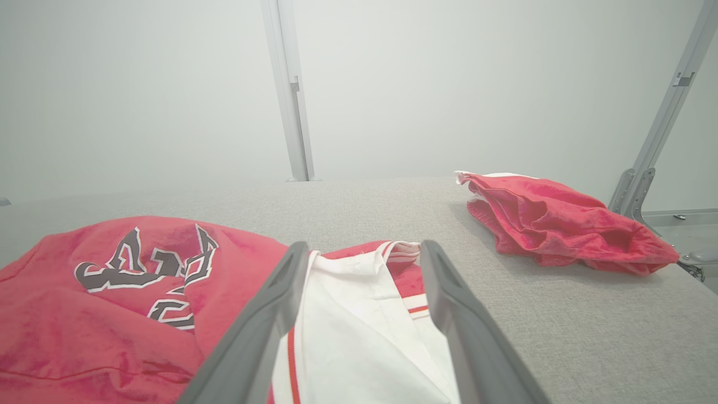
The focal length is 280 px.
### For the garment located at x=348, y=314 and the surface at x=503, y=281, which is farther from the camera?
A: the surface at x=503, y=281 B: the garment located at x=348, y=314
A

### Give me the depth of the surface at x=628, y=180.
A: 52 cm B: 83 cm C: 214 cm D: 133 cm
B

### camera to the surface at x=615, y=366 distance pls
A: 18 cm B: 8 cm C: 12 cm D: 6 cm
A

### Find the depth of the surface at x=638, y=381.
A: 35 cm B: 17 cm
B

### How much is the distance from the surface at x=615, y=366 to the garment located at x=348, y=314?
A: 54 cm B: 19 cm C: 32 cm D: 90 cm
B

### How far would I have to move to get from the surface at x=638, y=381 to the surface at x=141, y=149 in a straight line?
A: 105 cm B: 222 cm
A

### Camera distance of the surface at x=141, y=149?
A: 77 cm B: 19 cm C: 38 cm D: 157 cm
A

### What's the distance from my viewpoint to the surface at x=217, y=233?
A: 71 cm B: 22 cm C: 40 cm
B

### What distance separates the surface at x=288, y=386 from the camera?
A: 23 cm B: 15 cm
B

